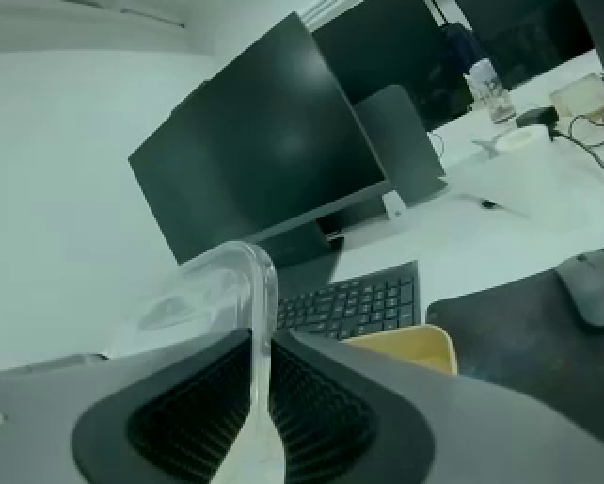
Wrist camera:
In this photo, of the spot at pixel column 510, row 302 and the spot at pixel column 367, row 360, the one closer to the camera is the spot at pixel column 367, row 360.
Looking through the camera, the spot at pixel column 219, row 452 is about 0.090 m away.
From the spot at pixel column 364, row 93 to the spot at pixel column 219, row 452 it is 0.691 m.
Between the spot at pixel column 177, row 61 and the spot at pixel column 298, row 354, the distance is 3.172 m.
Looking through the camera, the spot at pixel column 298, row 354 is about 0.092 m away.
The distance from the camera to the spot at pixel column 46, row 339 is 1.045 m.
